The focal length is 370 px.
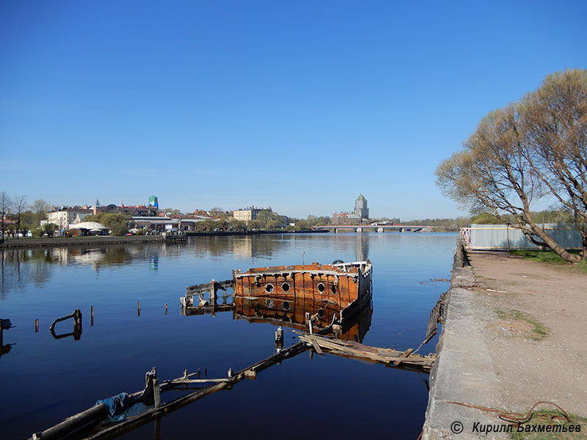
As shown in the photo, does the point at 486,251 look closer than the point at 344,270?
No

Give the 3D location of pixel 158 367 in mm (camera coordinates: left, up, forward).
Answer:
(5482, -5987, 15078)

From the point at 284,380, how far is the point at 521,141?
29.0m

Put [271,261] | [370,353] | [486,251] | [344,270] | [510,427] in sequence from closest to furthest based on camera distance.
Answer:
[510,427]
[370,353]
[344,270]
[486,251]
[271,261]

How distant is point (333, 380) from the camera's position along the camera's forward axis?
44.1 feet

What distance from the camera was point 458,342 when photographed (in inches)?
411

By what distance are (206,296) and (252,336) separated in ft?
53.2

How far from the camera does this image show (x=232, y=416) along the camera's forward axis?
11.0 meters

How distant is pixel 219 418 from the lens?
35.9ft

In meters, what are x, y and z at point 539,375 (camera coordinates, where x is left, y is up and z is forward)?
(-5.33, -3.36, 8.05)

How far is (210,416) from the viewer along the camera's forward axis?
11016 mm

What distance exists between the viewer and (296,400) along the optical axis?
39.7ft

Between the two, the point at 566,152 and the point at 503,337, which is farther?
the point at 566,152

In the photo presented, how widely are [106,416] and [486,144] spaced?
33.4 metres

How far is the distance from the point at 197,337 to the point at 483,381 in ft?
50.0

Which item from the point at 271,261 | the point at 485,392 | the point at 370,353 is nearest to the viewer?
the point at 485,392

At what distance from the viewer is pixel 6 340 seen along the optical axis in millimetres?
19453

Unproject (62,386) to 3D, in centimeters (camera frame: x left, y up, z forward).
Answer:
(847, -608, 1362)

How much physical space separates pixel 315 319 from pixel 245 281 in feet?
28.6

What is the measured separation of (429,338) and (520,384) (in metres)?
9.56

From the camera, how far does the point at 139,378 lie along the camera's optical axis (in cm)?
1399

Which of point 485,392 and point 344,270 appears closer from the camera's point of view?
point 485,392

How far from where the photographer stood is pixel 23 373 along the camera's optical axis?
14.9 meters
